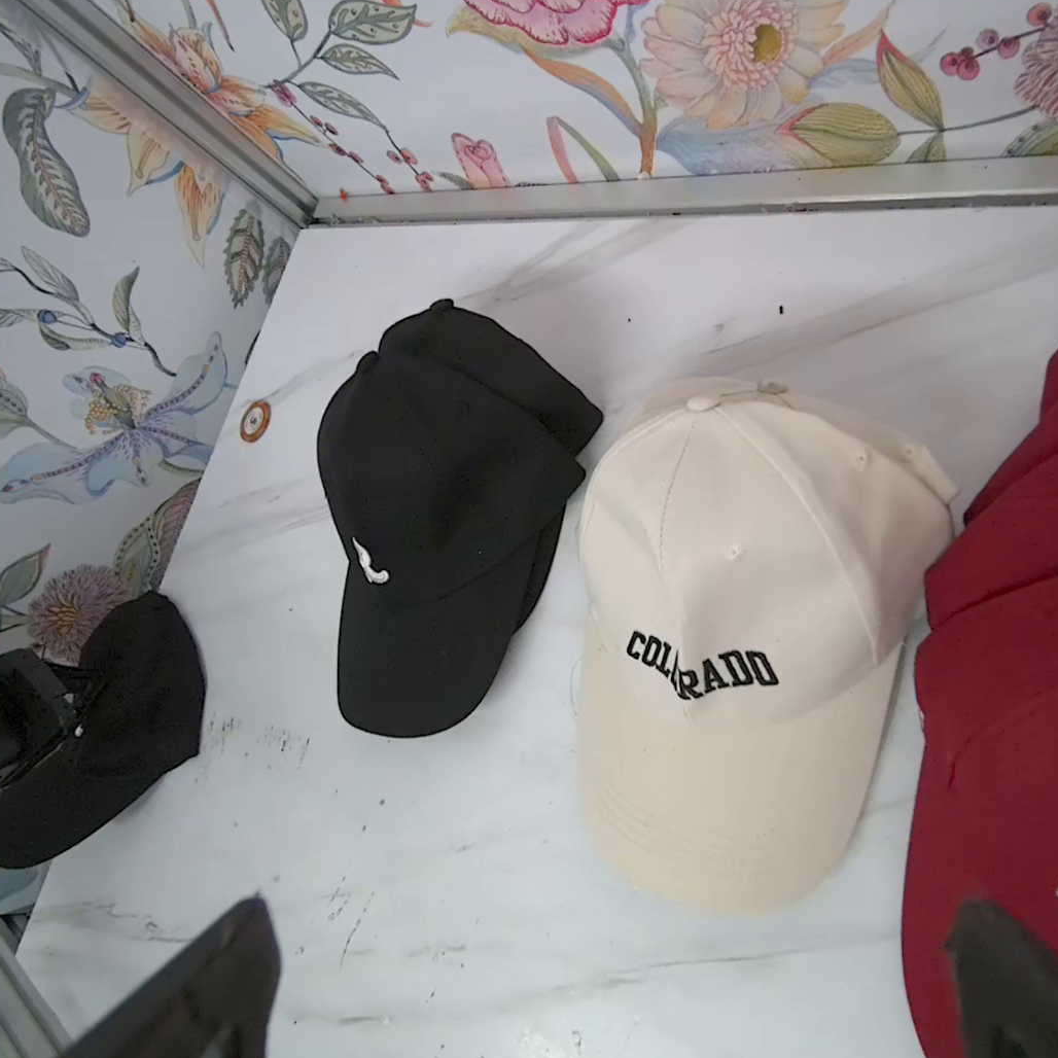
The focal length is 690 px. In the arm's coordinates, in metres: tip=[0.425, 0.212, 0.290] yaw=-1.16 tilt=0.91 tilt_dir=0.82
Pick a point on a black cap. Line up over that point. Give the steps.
Black cap: at (459, 430)
Going straight down, the gripper lands at: (878, 861)
Offset right in the image ~ -0.200 m
Offset up in the image ~ 0.218 m
Image right, in the arm's axes = (cos(yaw), sin(yaw)) = (cos(-1.16), sin(-1.16)) = (0.399, -0.917)
Image up, in the arm's axes = (-sin(yaw), cos(yaw)) = (0.917, 0.399)
Move = offset right * image right + offset up * image up = -0.200 * (0.399, -0.917) + 0.218 * (0.917, 0.399) = (0.120, 0.270) m
Target = tip + move = (0.425, 0.212) + (0.120, 0.270) = (0.545, 0.482) m
Distance to move = sqrt(0.120**2 + 0.270**2) = 0.295 m
Already lined up (within 0.02 m)? 0.295 >= 0.02, so no
